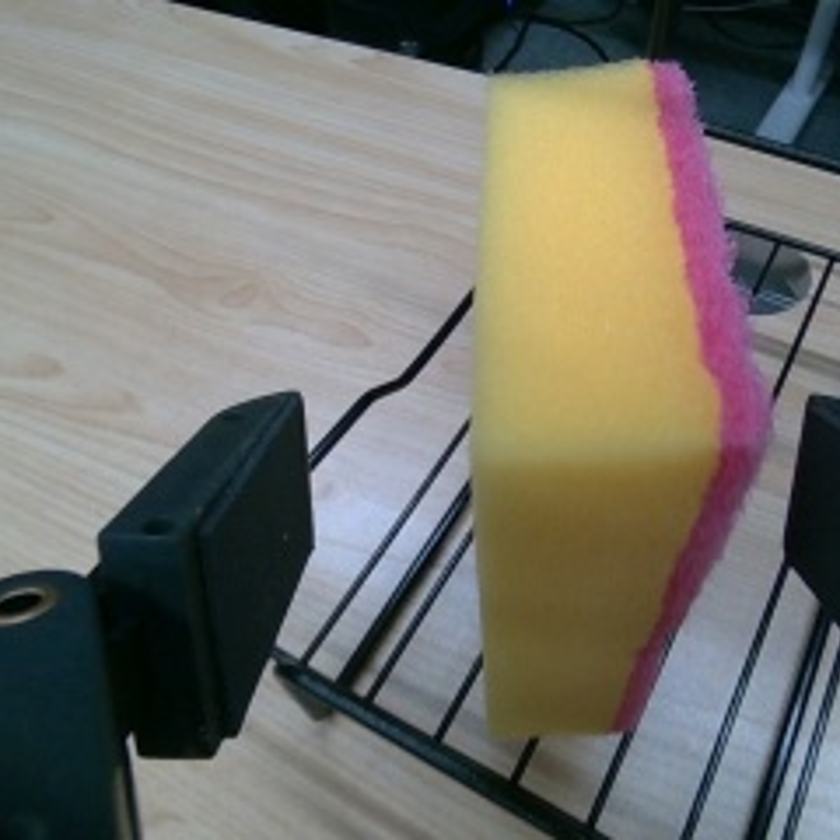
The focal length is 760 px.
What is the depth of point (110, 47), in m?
0.410
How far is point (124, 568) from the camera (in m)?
0.069
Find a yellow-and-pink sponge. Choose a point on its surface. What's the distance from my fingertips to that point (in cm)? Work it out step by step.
Where the fingertips would meet: pixel (548, 464), depth ≈ 11.2 cm
Yellow-and-pink sponge: pixel (607, 404), depth ≈ 7.6 cm
Ahead = object depth − fingertip depth = 7.6 − 11.2 = -3.6 cm
Right of the fingertips ≈ 0.3 cm
Down from the fingertips ≈ -0.8 cm
Distance = √(ahead² + right² + down²) = √((-3.6)² + 0.3² + (-0.8)²) = 3.7 cm
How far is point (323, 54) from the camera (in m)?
0.398
